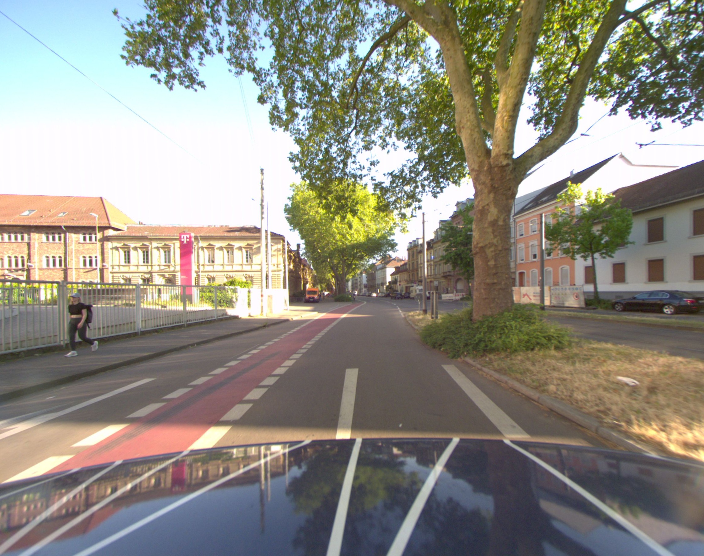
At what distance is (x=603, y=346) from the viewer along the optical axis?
26.2 ft

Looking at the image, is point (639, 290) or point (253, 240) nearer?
point (639, 290)

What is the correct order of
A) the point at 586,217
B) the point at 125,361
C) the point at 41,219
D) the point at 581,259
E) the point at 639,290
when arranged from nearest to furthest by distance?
1. the point at 125,361
2. the point at 586,217
3. the point at 639,290
4. the point at 581,259
5. the point at 41,219

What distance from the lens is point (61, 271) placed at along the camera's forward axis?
137 feet

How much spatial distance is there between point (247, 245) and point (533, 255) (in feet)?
129

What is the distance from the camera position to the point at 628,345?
796 centimetres

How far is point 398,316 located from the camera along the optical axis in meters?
18.7

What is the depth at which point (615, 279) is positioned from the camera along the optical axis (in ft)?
83.8

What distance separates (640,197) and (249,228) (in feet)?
156

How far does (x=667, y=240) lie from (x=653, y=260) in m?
1.73

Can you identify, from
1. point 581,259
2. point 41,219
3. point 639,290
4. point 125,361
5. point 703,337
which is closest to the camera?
point 125,361

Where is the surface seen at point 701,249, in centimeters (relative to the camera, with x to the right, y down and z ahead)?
(2455, -199, 1966)

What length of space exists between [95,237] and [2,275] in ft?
41.6

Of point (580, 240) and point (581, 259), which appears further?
point (581, 259)

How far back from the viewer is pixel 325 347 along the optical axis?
29.3 ft

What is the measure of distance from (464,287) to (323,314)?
38.1 m

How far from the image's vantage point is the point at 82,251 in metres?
42.0

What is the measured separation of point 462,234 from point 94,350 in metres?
40.8

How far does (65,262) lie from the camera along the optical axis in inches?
1644

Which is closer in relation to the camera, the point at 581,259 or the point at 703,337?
the point at 703,337

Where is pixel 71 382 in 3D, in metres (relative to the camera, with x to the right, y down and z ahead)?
(-5.75, 2.16, 5.93)

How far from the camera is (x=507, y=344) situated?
6.01 metres

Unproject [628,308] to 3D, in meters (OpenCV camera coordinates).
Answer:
(19.04, 2.15, 19.16)
